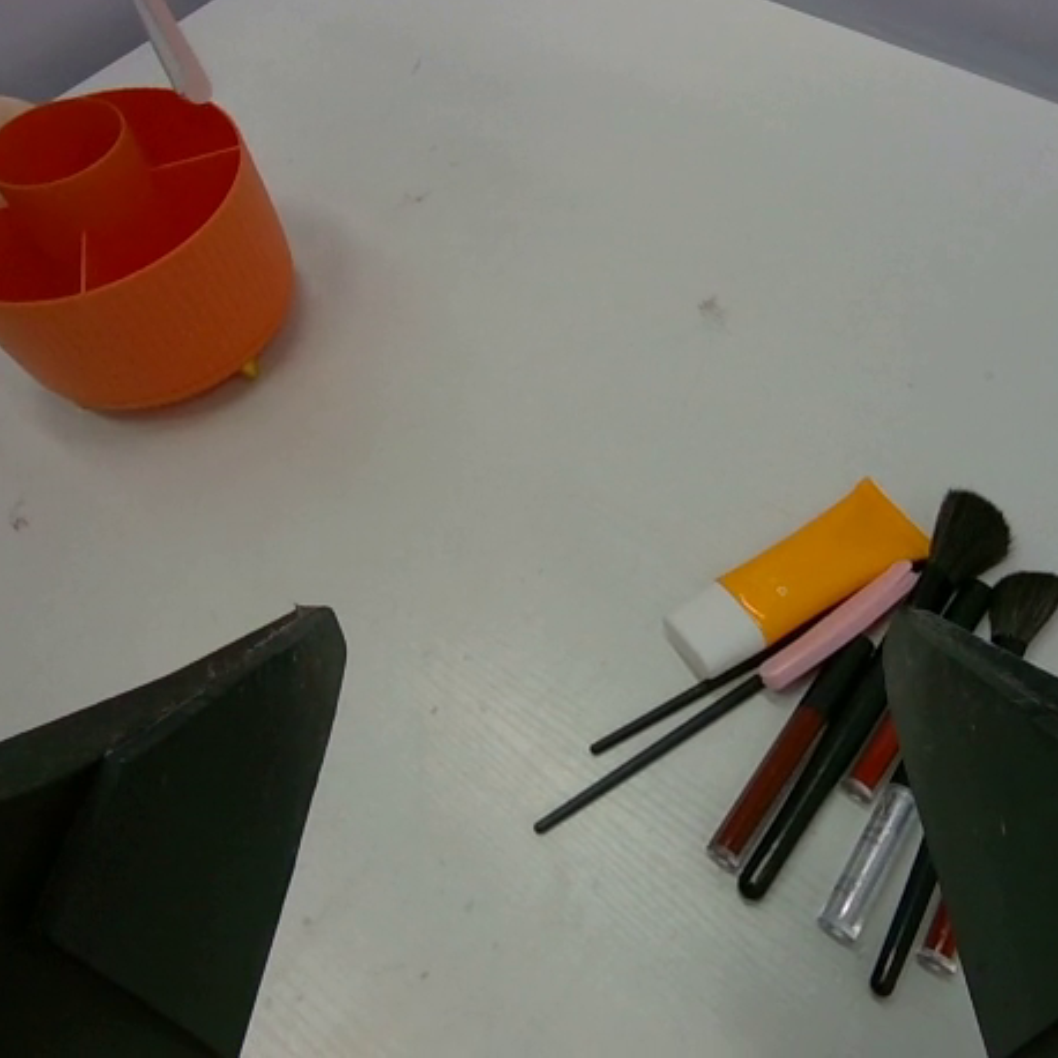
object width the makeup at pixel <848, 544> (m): 0.034
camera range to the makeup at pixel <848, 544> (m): 0.379
